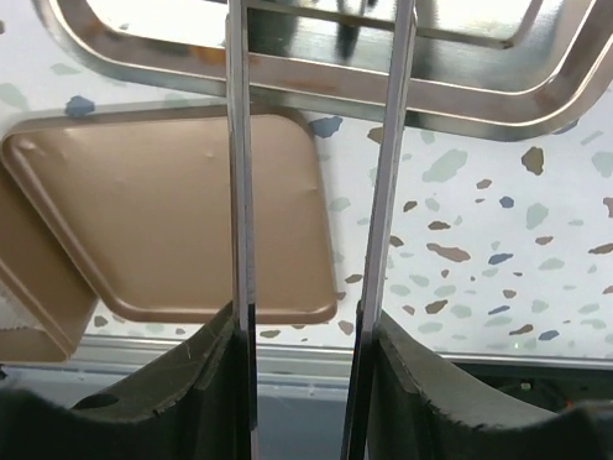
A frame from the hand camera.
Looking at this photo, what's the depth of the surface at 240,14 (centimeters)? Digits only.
10.0

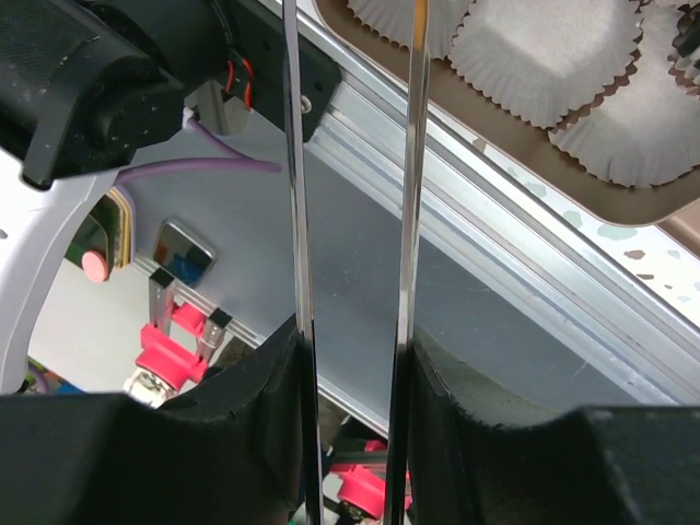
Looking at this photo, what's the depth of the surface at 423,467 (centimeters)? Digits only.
8.5

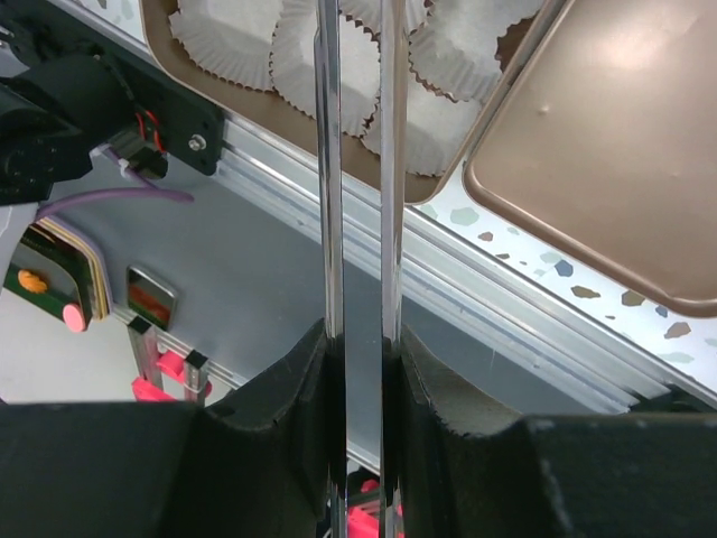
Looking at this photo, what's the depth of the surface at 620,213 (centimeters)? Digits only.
25.9

